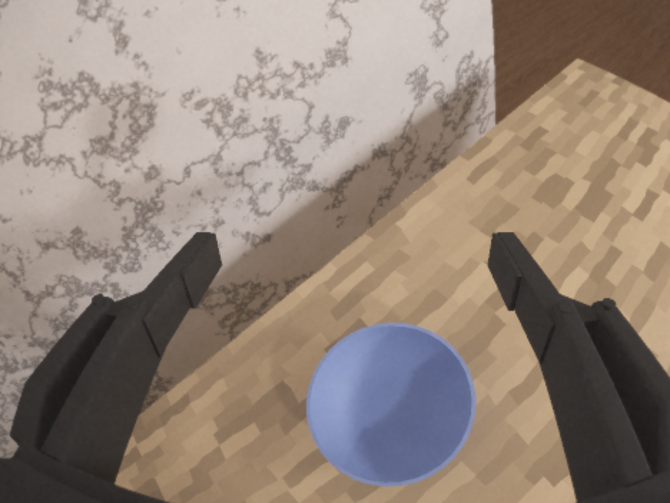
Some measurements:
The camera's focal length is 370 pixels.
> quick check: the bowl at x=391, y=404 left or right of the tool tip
right
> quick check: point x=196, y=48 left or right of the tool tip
left
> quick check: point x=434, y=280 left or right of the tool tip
right
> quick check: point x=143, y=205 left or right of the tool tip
left
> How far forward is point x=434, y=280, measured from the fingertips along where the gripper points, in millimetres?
172 millimetres
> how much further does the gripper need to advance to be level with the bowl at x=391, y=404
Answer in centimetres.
7.1 centimetres
